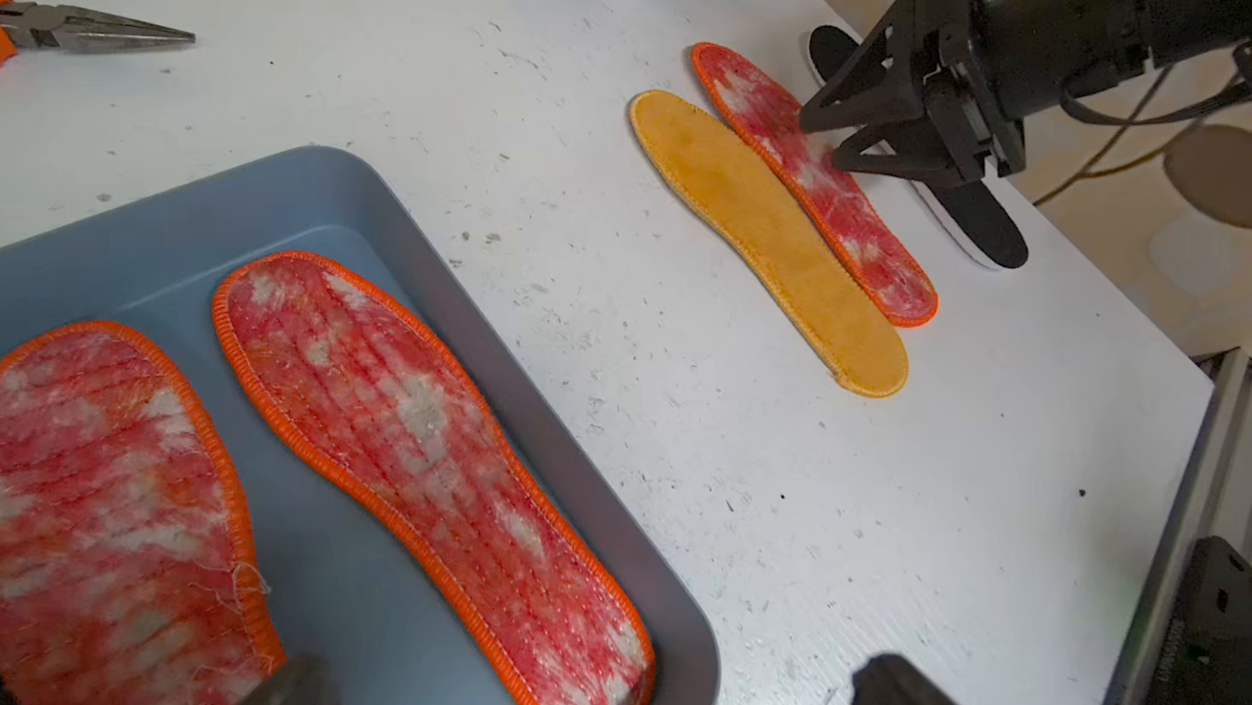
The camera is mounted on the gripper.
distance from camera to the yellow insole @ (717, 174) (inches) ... 14
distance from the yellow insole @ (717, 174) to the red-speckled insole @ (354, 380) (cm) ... 25
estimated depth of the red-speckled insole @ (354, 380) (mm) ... 239
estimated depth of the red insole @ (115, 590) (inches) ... 7
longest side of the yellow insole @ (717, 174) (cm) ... 24
